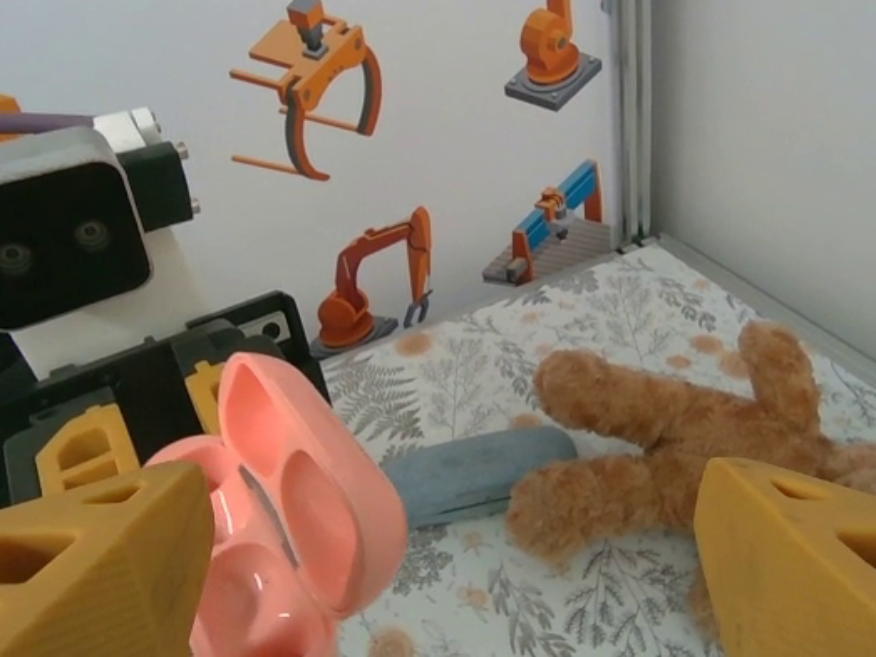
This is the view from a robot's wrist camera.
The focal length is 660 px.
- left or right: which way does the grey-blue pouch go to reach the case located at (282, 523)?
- Left
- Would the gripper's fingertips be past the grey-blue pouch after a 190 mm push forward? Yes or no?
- No
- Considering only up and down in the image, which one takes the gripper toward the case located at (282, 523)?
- Down
